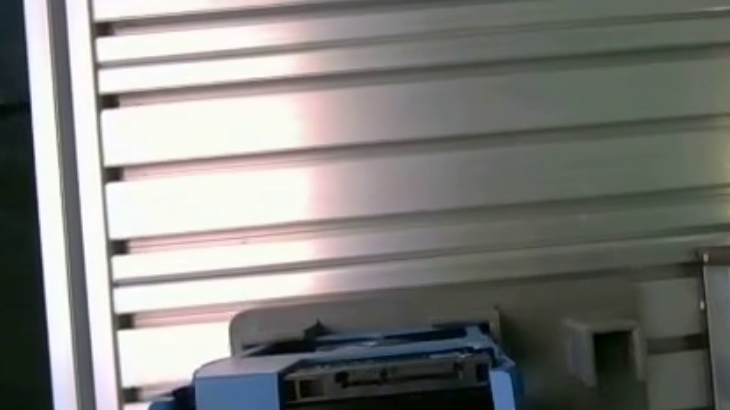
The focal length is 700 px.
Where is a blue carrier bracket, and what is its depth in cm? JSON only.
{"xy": [338, 389], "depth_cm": 22.0}
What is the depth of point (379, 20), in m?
0.379
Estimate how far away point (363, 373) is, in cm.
22.2
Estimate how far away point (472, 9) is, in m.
0.380
